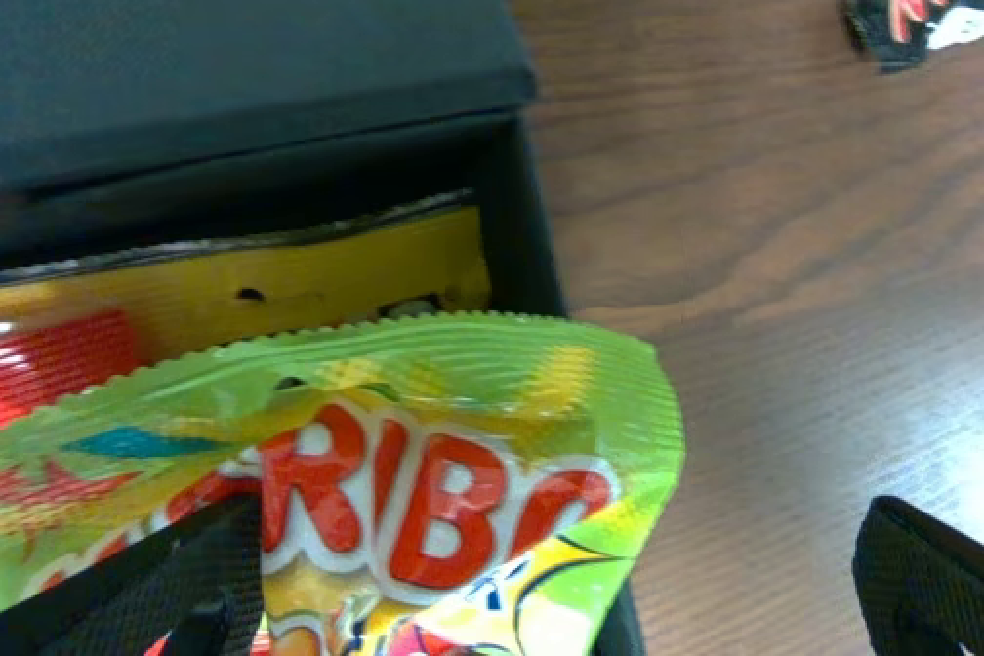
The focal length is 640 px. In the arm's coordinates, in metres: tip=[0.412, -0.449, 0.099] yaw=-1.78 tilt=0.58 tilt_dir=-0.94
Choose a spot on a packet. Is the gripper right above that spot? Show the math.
Packet: at (451, 444)
Spot straight below the gripper: (534, 513)
Offset right in the picture ≈ -0.013 m
Offset up in the picture ≈ 0.012 m
Picture right, in the arm's axes = (cos(yaw), sin(yaw)) = (cos(-1.78), sin(-1.78)) = (-0.208, -0.978)
Picture up, in the arm's axes = (-sin(yaw), cos(yaw)) = (0.978, -0.208)
Move = offset right × picture right + offset up × picture up = -0.013 × (-0.208, -0.978) + 0.012 × (0.978, -0.208) = (0.014, 0.010) m
New position = tip + move = (0.412, -0.449) + (0.014, 0.010) = (0.426, -0.439) m
Distance to move = √(0.014² + 0.010²) = 0.017 m
Lined up (within 0.02 m)? 0.017 < 0.02, so yes
